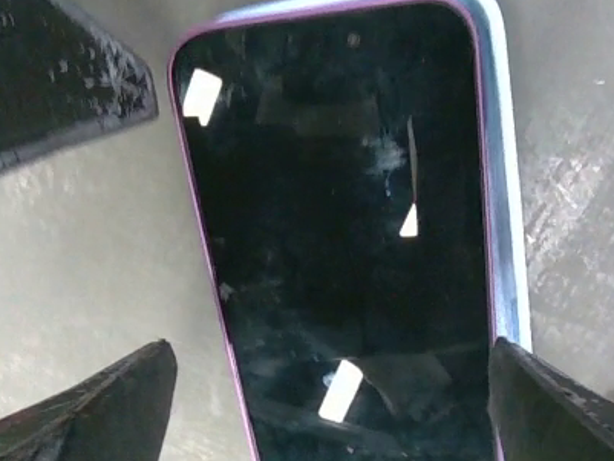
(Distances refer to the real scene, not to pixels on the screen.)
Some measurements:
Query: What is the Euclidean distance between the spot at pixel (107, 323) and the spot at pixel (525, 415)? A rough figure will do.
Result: 12 centimetres or so.
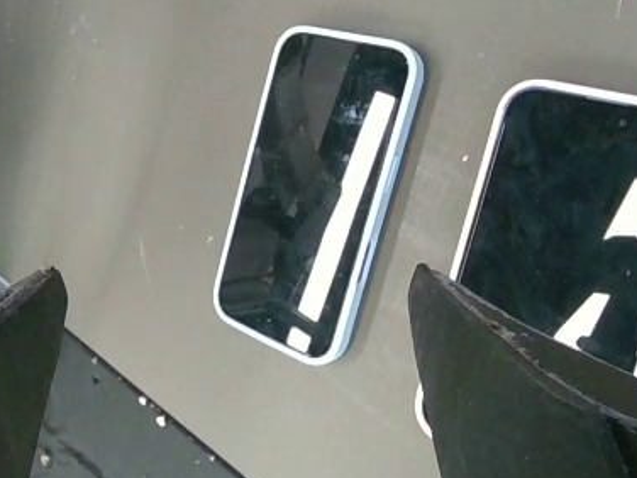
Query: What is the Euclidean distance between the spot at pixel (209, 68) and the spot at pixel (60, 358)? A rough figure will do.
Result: 21 centimetres or so.
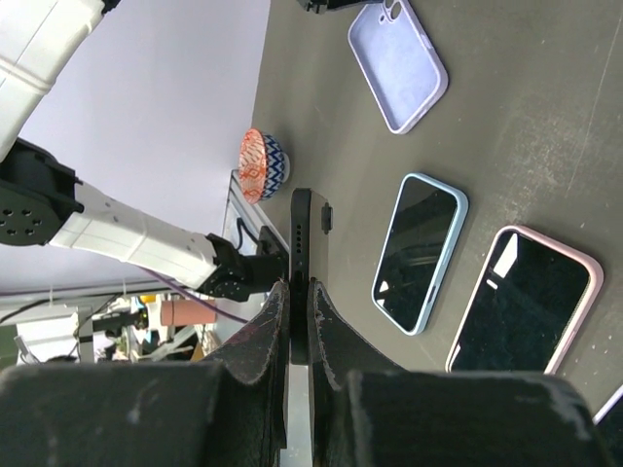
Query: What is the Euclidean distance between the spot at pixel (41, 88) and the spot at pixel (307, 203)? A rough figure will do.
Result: 29 centimetres or so.
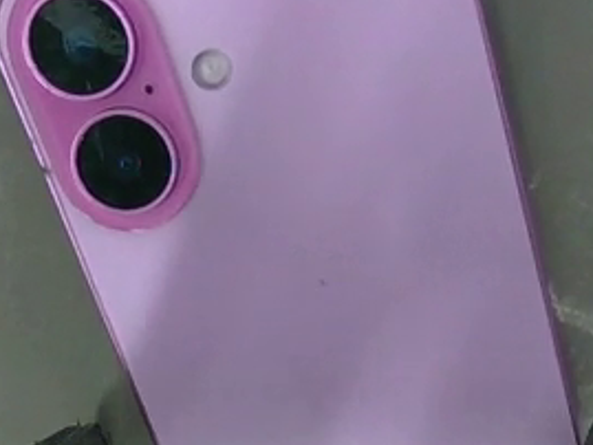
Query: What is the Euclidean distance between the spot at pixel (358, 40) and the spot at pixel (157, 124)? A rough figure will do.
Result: 3 centimetres or so.
